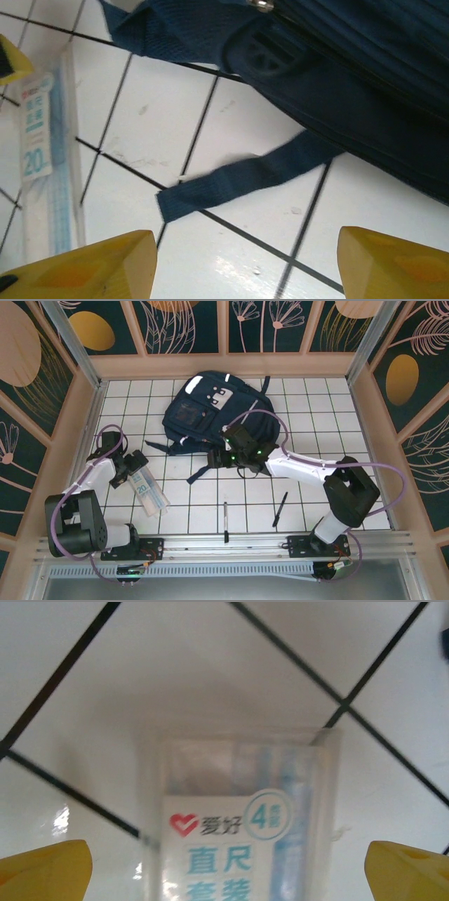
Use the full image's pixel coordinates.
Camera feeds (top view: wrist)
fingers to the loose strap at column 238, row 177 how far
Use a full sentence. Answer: The loose strap at column 238, row 177 lies roughly 107 mm from the fingertips.
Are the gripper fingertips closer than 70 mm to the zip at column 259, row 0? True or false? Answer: False
